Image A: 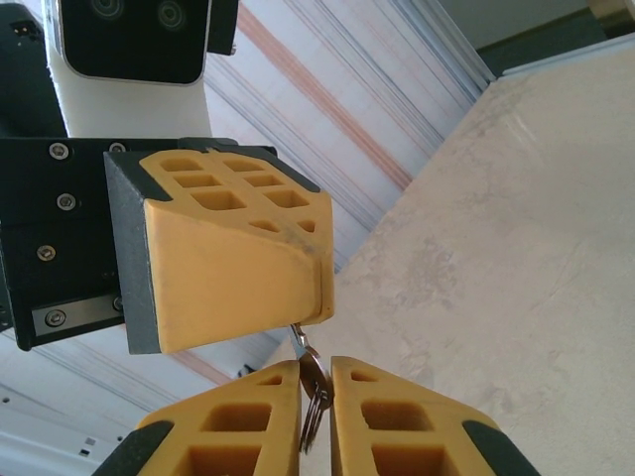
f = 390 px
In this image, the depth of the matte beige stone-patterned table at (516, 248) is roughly 16.6 inches.
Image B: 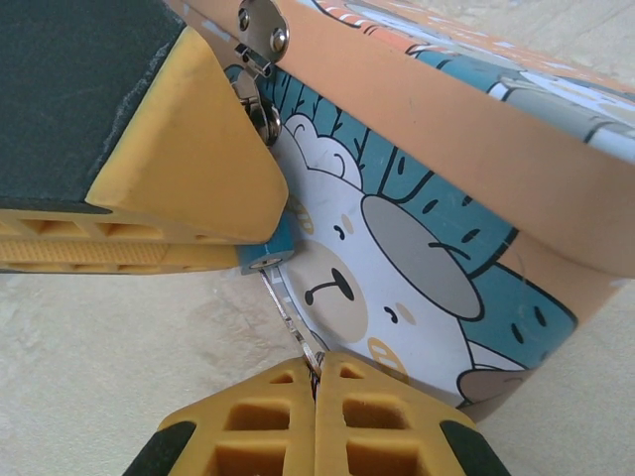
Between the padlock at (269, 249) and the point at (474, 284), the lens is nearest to the point at (474, 284).
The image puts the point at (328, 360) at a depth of 3.4 inches.
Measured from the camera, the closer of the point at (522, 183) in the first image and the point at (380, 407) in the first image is the point at (380, 407) in the first image.
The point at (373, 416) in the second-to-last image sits 2.9 inches from the camera.
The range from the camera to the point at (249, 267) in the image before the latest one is 3.1 inches.
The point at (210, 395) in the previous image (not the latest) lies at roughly 2.9 inches from the camera.
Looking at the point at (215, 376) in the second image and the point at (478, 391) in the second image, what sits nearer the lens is the point at (478, 391) in the second image.
